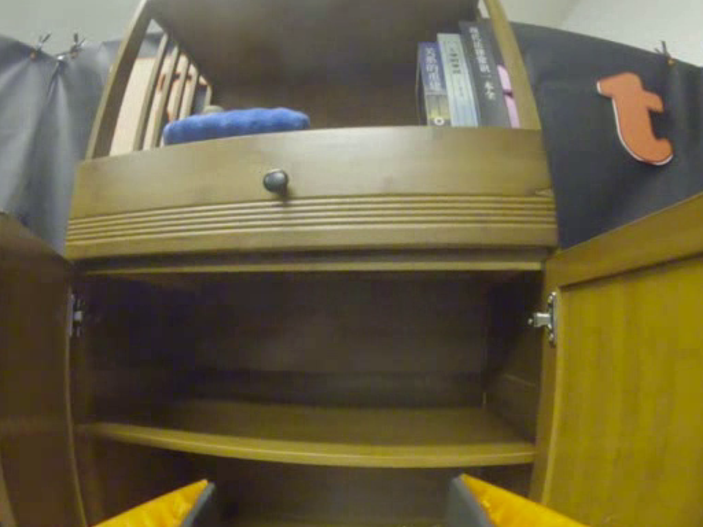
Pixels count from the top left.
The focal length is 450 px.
Query: Point (121, 393) vs point (30, 448), which is nearer the lens?
Result: point (30, 448)
Query: please estimate depth for point (559, 308)
Measure in centimeters.
Result: 38.7
Query: Tell me how far it is between point (559, 308) and point (650, 231). Measure in centimeters.
Result: 16.8
Query: Tell me the distance from the viewpoint to point (650, 231). Measure in centimeters.
Result: 23.7
